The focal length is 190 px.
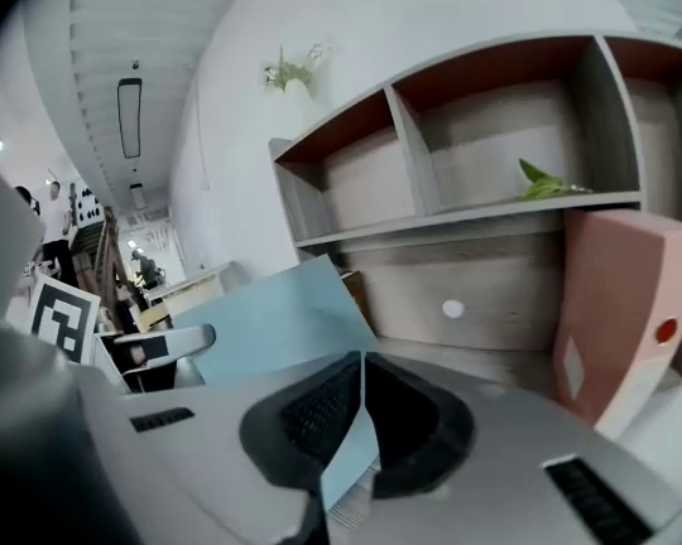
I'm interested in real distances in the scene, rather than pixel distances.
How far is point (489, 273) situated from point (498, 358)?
8.18 inches

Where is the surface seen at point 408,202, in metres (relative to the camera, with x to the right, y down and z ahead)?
(0.141, -0.150, 0.372)

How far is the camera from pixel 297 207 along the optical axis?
17.89 inches

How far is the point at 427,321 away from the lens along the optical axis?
446 mm

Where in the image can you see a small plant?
(544, 179)

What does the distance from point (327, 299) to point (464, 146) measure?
360 millimetres

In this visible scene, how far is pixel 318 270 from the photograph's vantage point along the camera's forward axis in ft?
0.992

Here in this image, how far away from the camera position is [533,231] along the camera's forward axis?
0.749ft

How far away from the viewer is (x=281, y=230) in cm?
72.5

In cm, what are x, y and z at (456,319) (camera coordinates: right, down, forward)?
(26.9, 11.6, 39.4)

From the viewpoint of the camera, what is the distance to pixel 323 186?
1.637 ft

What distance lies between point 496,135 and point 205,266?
99.46 inches

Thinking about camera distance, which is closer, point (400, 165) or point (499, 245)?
point (499, 245)

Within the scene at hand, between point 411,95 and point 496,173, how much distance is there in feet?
0.659

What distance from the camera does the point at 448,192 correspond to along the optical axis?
31.2 centimetres

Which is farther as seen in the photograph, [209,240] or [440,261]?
[209,240]

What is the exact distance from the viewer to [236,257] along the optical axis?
1149 mm

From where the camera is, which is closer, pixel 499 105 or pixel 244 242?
pixel 499 105
